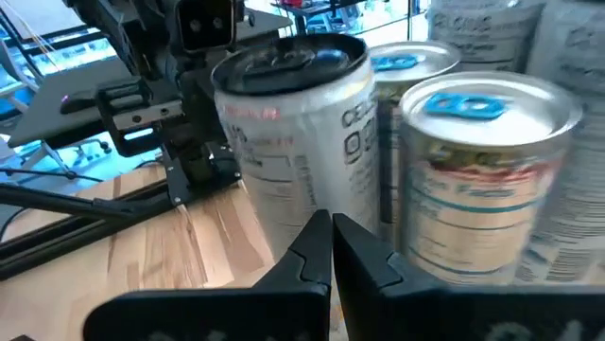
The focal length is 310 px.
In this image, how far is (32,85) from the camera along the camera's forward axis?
7.158 ft

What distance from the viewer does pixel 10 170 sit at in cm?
238.7

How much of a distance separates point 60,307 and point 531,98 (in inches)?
21.56

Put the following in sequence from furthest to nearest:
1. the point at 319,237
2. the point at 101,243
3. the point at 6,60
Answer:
1. the point at 6,60
2. the point at 101,243
3. the point at 319,237

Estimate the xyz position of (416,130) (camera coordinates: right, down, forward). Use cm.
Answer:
(3.5, -1.3, 9.9)

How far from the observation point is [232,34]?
0.252 metres

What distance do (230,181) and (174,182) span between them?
0.340 feet

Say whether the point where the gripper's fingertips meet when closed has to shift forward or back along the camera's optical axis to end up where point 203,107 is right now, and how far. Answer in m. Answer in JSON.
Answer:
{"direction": "forward", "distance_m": 0.125}

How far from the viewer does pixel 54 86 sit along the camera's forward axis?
993 millimetres

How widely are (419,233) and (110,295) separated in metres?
0.450

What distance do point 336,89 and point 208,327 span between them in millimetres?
76

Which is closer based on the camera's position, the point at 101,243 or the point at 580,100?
the point at 580,100

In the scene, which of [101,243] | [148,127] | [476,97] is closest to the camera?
[476,97]

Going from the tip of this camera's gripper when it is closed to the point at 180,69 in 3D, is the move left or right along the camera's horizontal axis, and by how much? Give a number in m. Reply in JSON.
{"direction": "left", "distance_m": 0.112}

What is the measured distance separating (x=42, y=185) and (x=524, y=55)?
10.031 ft

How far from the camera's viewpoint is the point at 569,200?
0.130 metres

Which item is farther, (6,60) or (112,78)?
(6,60)

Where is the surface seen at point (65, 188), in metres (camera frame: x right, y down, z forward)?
(-1.785, 0.127, 2.228)

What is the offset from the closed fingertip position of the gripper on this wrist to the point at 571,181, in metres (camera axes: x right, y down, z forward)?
(0.097, -0.014, 0.016)

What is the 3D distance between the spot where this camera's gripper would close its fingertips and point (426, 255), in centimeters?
4.1

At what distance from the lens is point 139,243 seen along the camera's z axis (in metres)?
0.476

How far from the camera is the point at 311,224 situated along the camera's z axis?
9.1 centimetres

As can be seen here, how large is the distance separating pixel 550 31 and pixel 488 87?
3.0cm

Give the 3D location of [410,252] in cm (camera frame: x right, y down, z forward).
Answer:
(4.3, 3.4, 12.9)

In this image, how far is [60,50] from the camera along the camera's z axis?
97.98 inches

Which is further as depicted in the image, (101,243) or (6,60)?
(6,60)

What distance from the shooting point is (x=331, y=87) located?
0.094 m
